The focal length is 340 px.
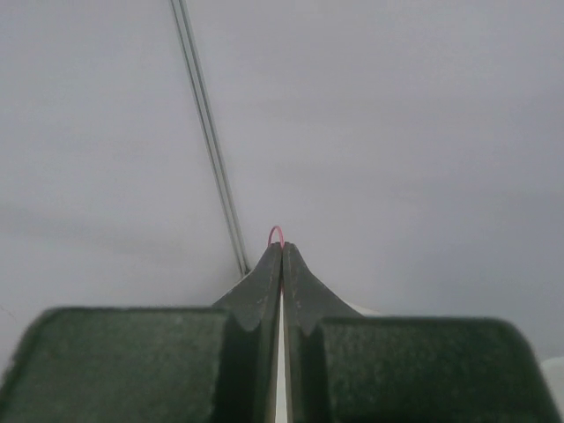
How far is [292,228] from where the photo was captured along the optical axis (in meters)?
0.995

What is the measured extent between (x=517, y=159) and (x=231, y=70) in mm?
659

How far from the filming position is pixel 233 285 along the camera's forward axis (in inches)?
47.91

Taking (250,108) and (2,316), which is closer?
(2,316)

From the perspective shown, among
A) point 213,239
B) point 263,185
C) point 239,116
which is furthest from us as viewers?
point 213,239

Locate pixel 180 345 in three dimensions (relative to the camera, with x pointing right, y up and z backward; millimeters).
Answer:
(-9, -12, -32)

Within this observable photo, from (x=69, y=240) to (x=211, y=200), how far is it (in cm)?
41.3

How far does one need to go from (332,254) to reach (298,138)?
1.068ft

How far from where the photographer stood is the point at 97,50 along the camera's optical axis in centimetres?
72.5

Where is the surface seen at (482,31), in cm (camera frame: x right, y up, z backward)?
(30.6, 28.4, -52.3)

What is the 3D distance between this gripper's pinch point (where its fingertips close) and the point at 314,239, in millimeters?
814

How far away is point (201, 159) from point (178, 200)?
139 millimetres

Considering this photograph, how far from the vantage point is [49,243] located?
72.9 cm

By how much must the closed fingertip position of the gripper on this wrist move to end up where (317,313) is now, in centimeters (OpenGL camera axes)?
(0.9, -0.4, 7.3)

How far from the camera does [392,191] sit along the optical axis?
74.5 centimetres

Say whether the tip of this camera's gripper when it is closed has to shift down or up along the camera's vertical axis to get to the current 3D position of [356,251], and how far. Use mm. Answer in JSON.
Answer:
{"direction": "down", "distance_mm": 74}

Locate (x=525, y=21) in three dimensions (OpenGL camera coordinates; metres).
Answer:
(0.348, 0.279, -0.489)

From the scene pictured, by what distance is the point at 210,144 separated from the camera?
1010 millimetres

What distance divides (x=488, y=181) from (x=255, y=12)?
0.592 m

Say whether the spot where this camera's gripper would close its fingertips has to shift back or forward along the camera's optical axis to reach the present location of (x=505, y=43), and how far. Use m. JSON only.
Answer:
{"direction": "forward", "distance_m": 0.364}

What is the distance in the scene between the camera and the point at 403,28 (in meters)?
0.587

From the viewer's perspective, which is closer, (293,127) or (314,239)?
(293,127)

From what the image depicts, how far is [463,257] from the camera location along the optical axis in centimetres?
71.1

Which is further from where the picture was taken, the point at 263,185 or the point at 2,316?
the point at 263,185

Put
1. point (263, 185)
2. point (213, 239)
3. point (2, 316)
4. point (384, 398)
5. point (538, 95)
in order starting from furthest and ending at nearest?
point (213, 239) → point (263, 185) → point (2, 316) → point (538, 95) → point (384, 398)

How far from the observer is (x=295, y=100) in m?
0.790

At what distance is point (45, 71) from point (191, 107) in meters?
0.350
